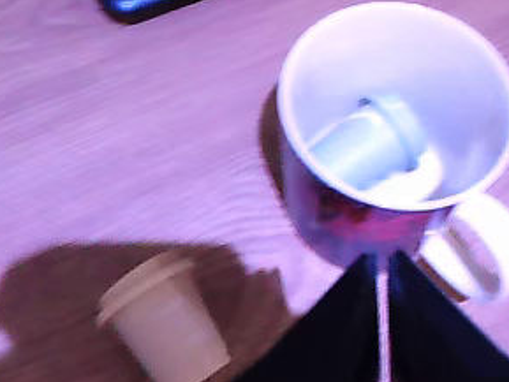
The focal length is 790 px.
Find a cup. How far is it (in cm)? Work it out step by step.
Location: (154, 307)
Opposite edges: (129, 271), (203, 378)
Size in the image = √((203 − 129)² + (378 − 271)²) = 130 px
Real size ≈ 4.5 cm
Distance from the camera = focal length × real size / size in the image = 790 × 4.5 / 130 = 27.3 cm
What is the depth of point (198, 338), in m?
0.28
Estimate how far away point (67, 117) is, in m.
0.34
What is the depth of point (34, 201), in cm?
31.4
